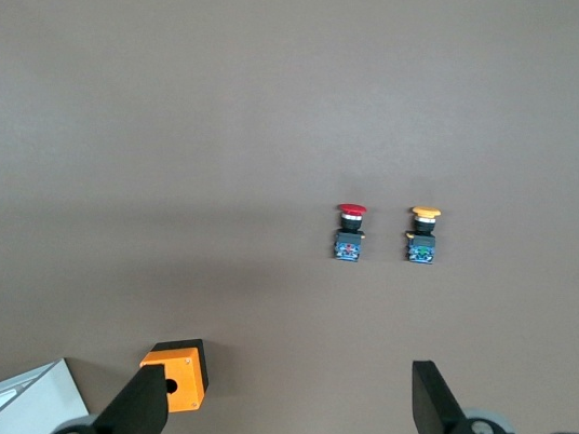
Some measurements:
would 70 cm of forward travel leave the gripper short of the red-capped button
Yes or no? no
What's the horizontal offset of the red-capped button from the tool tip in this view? Should be 6.3 cm right.
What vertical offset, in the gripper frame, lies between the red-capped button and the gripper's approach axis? A correction of 2.2 cm up.
